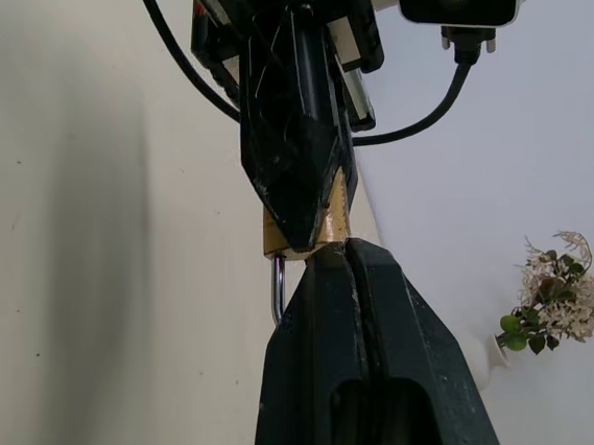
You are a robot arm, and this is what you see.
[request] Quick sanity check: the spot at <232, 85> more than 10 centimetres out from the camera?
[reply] yes
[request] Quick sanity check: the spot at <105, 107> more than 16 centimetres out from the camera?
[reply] yes
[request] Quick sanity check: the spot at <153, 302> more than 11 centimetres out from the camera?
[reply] yes
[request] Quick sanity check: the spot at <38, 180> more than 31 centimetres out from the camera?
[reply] no
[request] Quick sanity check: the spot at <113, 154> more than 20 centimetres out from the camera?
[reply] yes
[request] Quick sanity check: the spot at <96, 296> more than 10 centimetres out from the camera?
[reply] yes
